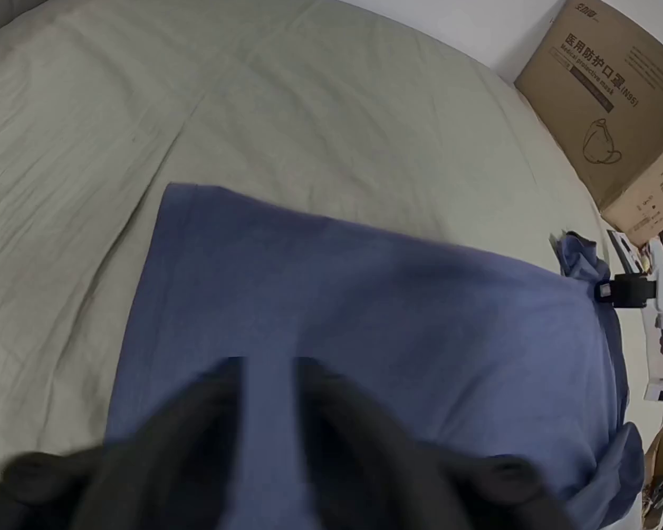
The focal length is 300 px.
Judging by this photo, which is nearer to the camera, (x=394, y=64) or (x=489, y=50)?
(x=394, y=64)

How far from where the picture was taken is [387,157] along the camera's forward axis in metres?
0.293

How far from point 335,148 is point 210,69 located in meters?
0.174

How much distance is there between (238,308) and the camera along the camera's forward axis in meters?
0.167

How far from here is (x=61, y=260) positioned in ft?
0.443

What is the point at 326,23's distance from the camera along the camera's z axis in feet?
1.496

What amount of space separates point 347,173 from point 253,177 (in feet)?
0.283

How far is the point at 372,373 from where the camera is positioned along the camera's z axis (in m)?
0.180

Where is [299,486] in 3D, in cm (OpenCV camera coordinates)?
(-1.1, 12.2, 13.7)

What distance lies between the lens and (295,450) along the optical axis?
14.6 centimetres

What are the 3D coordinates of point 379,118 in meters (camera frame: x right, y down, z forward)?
(0.062, -0.169, 0.325)

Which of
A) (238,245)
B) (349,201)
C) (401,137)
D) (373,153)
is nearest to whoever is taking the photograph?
(238,245)

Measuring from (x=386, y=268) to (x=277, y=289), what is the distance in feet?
0.263

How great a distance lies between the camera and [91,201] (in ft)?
0.518

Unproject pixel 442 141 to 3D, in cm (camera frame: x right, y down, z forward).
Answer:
(15.1, -15.5, 35.8)

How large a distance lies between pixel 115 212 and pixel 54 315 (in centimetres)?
8.2

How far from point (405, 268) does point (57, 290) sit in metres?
0.236

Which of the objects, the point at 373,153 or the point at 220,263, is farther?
the point at 373,153

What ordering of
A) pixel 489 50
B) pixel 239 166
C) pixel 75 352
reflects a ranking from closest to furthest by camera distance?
pixel 75 352 → pixel 239 166 → pixel 489 50

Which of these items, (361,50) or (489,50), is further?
(489,50)

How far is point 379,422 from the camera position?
76 millimetres

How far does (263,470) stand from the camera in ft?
0.441

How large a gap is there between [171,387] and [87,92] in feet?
0.956
